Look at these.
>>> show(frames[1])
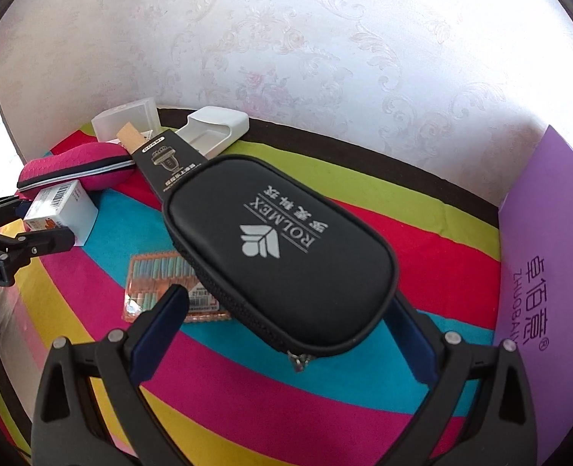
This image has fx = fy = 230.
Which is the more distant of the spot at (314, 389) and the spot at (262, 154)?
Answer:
spot at (262, 154)
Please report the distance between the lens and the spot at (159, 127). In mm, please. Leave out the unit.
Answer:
213
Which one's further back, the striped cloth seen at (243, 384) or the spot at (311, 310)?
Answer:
striped cloth seen at (243, 384)
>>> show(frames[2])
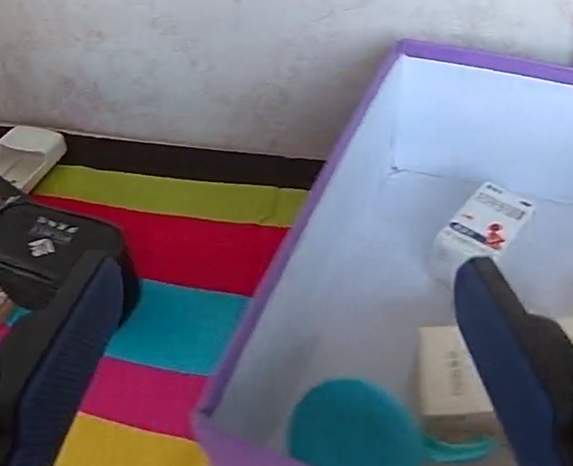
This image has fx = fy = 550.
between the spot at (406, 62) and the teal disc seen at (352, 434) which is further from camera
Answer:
spot at (406, 62)
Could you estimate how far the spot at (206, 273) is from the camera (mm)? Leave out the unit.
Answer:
364
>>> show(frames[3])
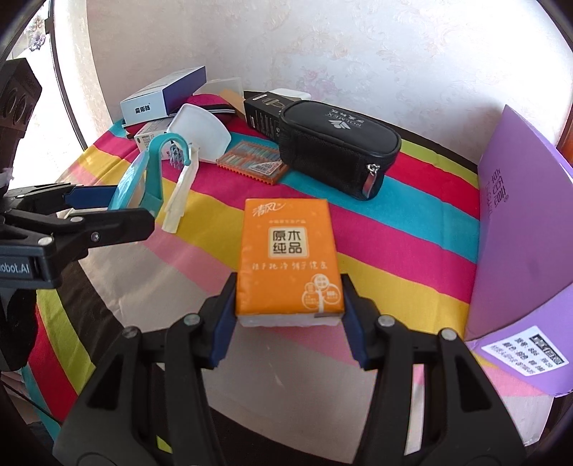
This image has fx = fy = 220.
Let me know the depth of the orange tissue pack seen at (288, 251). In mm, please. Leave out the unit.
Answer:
107
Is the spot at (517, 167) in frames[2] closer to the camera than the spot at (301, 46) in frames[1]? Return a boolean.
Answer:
false
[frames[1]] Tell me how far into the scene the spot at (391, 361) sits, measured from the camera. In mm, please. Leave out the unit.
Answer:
103
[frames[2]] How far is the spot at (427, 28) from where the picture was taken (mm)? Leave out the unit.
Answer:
366
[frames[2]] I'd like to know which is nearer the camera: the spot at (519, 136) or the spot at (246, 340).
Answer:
spot at (246, 340)
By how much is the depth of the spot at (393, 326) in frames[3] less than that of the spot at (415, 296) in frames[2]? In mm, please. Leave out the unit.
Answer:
272
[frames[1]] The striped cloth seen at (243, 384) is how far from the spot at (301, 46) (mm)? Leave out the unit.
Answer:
272
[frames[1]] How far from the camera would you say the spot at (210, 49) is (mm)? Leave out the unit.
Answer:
207
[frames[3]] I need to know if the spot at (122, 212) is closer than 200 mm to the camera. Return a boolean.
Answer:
true
